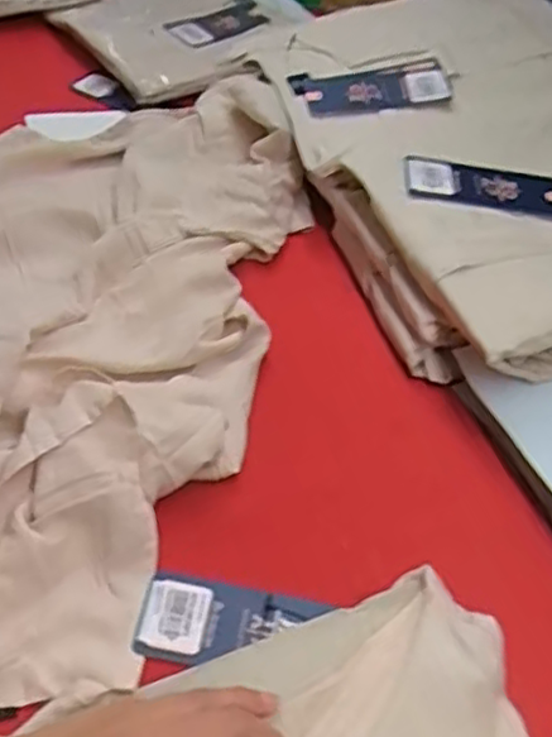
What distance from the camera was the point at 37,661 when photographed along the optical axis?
41.4cm

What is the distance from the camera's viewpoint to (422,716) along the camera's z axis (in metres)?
0.403

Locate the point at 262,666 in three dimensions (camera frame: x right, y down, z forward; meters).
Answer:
(-0.007, 0.151, 0.421)

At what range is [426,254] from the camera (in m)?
0.529

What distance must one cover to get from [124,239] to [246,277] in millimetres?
95

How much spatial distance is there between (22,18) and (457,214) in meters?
0.536

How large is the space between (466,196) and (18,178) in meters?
0.365

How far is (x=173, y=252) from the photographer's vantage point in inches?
23.25

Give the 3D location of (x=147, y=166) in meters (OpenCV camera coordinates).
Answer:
(-0.105, -0.165, 0.642)

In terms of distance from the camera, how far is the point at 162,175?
25.46 inches

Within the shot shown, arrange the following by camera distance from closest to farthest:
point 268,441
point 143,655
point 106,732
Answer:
point 106,732 → point 143,655 → point 268,441

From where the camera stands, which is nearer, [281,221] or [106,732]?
[106,732]

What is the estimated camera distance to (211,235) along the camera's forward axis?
1.999 ft

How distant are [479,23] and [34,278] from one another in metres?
0.463

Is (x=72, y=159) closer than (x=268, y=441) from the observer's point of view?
No

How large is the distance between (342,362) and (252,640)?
0.216 metres

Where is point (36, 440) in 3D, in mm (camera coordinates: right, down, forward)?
(-130, 39, 444)

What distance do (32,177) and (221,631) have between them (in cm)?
41.1

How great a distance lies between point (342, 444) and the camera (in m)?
0.578

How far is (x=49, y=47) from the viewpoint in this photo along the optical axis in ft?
2.800

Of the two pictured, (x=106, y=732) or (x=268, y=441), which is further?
(x=268, y=441)

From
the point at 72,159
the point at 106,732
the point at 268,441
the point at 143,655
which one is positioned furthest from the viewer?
the point at 72,159

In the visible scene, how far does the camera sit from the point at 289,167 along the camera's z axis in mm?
656
